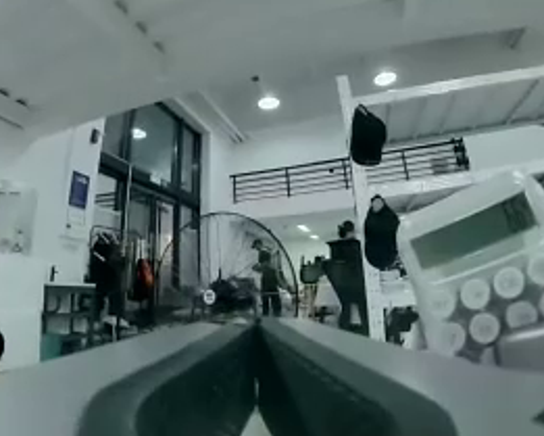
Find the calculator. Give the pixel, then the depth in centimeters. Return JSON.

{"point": [501, 261], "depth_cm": 16}

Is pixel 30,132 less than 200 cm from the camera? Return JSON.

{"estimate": false}

